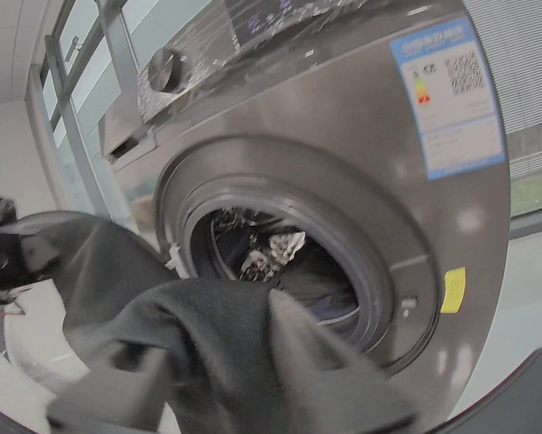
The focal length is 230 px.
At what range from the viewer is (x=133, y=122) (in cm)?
28.3

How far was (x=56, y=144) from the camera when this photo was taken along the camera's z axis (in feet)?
6.410

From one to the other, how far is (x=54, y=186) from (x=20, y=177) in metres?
0.545

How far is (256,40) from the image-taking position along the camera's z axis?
0.159m

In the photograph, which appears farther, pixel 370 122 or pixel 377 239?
pixel 377 239

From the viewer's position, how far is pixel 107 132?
1.120 feet

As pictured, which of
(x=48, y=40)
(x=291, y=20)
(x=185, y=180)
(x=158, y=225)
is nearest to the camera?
(x=291, y=20)

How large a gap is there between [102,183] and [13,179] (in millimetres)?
1528

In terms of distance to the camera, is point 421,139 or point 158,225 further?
point 158,225

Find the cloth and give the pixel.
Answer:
(214, 351)

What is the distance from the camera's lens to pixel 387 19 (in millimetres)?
120

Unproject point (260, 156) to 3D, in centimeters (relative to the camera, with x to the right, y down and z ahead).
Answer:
(-1.0, -6.2, 23.2)

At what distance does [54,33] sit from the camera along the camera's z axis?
1213 mm

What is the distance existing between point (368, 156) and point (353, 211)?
56 mm

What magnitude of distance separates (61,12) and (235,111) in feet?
9.281

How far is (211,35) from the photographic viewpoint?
0.177 meters

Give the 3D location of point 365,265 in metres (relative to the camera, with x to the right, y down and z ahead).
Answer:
(0.098, 0.052, 0.237)

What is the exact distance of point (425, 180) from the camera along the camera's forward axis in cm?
16.9
